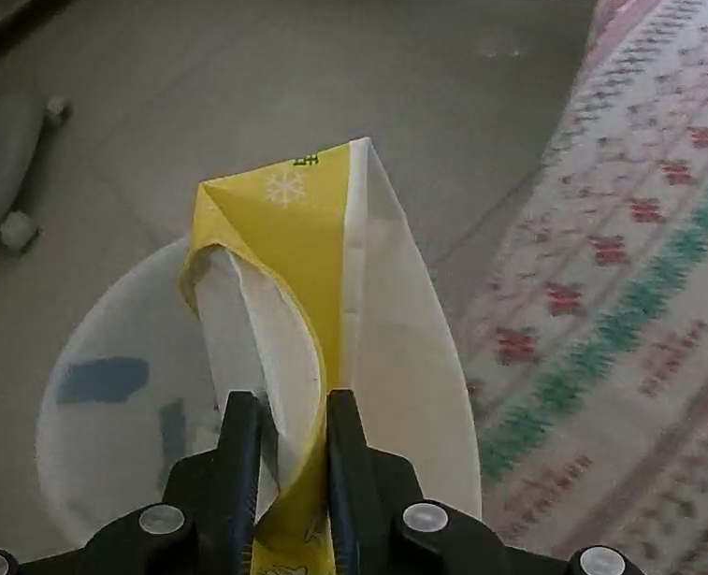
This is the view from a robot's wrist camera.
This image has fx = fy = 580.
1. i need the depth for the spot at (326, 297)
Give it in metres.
0.126 meters
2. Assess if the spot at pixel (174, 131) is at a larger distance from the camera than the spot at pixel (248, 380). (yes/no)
Yes
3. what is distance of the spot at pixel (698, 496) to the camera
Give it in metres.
0.162 meters
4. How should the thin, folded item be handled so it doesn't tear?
Grip it gently, without yanking.
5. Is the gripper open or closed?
The gripper is mostly closed, with its jaws pinching the item between them.
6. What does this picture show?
A black gripper holds a folded yellow and white wrapper or packet above a round, pale container on a tiled floor, with a patterned cloth on the right.
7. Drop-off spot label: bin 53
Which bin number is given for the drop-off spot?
Bin 53
